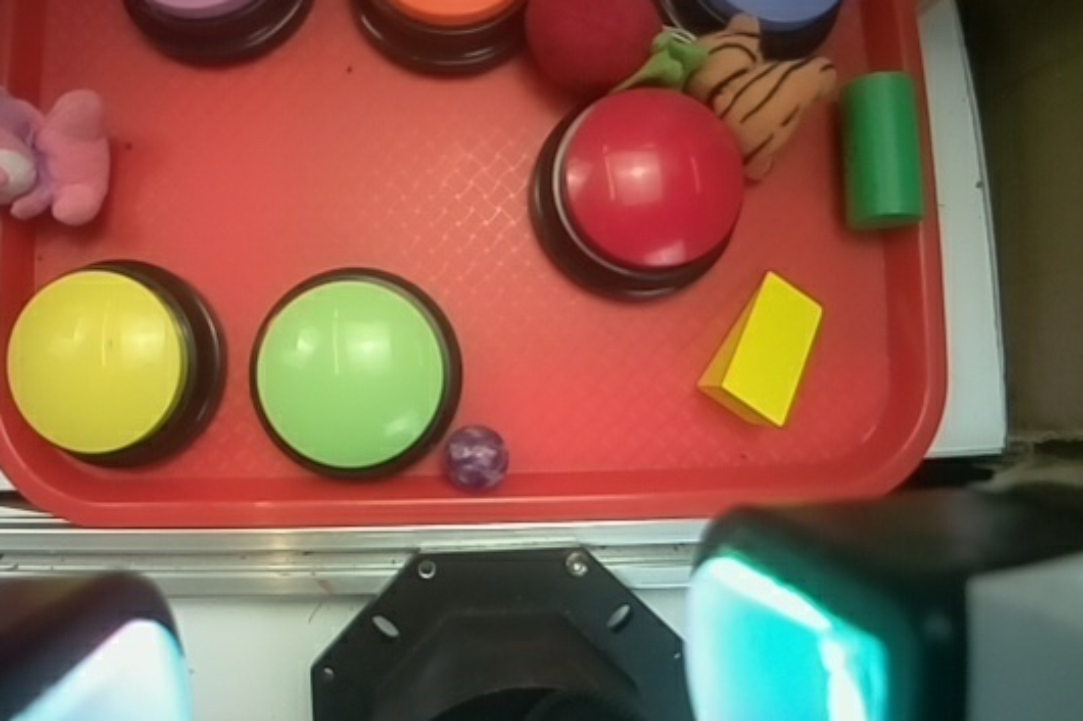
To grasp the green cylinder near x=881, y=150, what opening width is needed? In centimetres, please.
Roughly 3.0 cm.

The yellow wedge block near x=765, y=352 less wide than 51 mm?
Yes.

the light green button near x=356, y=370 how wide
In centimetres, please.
Roughly 8.2 cm.

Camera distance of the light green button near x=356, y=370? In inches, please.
Roughly 10.1 in.

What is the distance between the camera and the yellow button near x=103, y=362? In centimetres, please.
Roughly 25.8 cm.

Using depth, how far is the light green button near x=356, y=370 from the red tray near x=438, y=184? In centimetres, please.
Roughly 9.3 cm.

